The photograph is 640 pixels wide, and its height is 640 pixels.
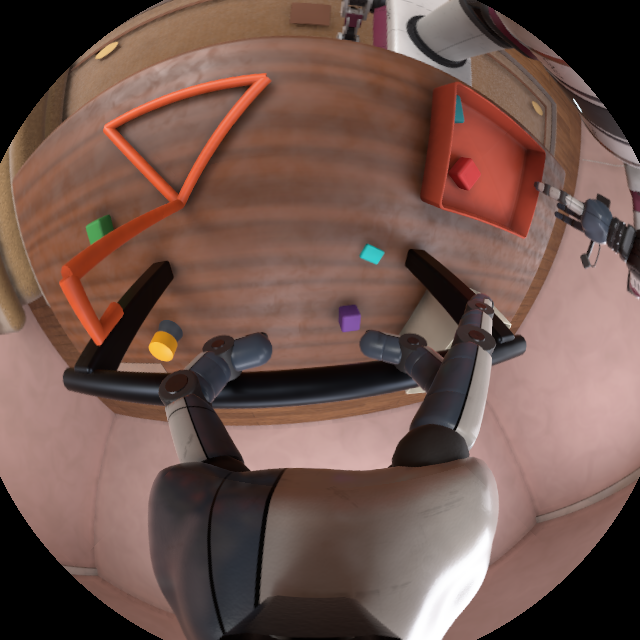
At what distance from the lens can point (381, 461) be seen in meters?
2.075

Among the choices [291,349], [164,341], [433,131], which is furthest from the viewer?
[291,349]

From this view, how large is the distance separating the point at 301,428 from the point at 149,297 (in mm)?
2581

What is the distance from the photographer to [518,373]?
2025 millimetres

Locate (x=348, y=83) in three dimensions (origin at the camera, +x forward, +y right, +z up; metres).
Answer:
(0.150, 0.036, 0.300)

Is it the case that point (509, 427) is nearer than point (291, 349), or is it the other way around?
point (291, 349)

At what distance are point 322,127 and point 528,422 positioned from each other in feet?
11.906

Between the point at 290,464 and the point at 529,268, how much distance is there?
2.602 m

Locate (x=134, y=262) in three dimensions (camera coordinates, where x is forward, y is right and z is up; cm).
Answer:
(25.5, -31.0, 9.6)

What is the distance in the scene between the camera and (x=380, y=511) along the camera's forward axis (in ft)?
0.071

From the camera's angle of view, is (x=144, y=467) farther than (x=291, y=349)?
Yes

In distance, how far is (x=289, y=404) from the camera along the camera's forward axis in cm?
13.1

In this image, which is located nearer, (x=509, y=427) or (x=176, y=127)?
(x=176, y=127)

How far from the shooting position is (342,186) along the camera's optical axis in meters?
0.250

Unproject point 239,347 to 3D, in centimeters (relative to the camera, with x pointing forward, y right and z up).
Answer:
(10.9, -4.3, -1.5)

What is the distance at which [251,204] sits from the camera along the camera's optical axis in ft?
0.815

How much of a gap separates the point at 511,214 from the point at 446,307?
0.316m

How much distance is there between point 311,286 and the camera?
347 mm

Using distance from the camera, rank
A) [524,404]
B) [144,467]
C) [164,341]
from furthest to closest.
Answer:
[524,404] > [144,467] > [164,341]

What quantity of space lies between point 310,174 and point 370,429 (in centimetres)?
275.9

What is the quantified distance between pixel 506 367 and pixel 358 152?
3.499 m

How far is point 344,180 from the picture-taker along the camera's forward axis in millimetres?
245

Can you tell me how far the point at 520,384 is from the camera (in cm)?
196.6
